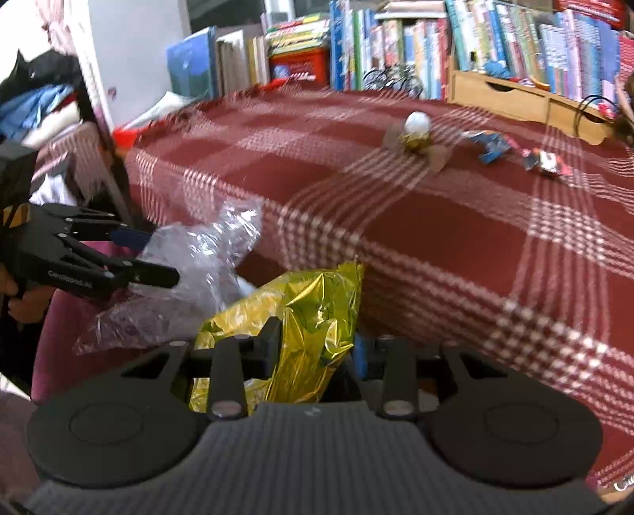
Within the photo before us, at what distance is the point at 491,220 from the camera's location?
0.711 ft

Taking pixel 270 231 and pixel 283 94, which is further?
pixel 283 94

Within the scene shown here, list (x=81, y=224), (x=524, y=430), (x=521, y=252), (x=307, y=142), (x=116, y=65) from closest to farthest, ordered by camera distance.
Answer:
(x=524, y=430), (x=521, y=252), (x=81, y=224), (x=307, y=142), (x=116, y=65)

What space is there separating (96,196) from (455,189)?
638mm

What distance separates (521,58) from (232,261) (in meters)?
0.777

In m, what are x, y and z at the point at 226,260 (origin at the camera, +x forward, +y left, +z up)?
(0.266, 0.080, -0.008)

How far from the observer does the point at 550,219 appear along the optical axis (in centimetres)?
21.0

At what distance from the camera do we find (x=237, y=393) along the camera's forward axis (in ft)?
0.202

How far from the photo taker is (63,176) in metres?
0.461

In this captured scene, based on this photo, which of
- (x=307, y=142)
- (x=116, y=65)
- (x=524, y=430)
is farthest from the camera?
(x=116, y=65)

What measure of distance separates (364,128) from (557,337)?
0.387 m

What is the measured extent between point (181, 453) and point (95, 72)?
97.3 cm

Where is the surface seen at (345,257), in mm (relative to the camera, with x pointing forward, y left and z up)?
(235, -26, -4)

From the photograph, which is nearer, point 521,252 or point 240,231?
point 521,252

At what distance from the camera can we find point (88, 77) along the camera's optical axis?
55.2cm

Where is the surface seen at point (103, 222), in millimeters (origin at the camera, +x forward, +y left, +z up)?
(235, 205, 29)

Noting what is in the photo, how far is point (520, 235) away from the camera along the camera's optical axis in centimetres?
19.8

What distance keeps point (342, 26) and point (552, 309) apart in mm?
853

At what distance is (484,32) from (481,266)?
69.9 centimetres

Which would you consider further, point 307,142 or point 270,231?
point 307,142

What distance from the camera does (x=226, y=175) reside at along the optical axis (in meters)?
0.343

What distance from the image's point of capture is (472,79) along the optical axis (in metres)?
0.544

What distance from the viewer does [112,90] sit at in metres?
0.629
